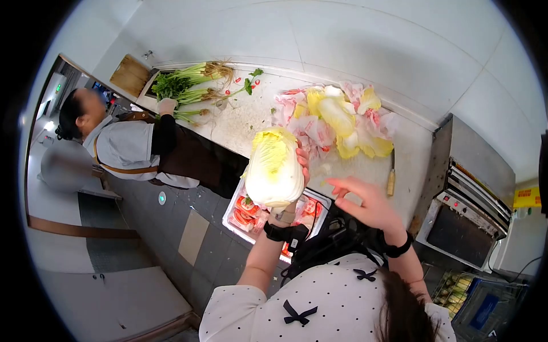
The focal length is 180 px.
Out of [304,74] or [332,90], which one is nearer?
[332,90]

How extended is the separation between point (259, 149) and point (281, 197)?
0.09 meters

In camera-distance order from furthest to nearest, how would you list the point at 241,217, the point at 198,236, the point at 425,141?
the point at 198,236 > the point at 241,217 > the point at 425,141

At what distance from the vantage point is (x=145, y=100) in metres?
1.08

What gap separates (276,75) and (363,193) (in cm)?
73.5

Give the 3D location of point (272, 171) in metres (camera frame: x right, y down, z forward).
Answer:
(-0.023, -0.006, 0.274)

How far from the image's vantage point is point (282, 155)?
0.28 meters

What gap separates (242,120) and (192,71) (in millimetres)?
529

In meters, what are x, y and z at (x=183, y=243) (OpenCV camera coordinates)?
(-1.167, 0.779, 1.629)

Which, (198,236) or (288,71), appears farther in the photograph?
(198,236)

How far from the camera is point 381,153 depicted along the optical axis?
55.1cm

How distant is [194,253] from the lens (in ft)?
5.20

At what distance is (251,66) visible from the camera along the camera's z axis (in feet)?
2.54

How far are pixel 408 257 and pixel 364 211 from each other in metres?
0.15

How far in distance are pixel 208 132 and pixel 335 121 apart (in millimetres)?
593

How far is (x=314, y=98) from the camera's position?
1.890 ft

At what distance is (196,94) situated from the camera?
2.708 feet

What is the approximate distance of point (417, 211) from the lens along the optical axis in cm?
48.0

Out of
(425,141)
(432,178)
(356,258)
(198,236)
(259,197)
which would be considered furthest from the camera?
(198,236)

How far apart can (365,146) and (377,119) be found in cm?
10.7

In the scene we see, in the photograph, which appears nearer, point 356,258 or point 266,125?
point 356,258

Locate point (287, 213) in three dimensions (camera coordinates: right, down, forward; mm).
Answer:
(1, 84, 382)

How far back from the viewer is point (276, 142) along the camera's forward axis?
0.30 meters
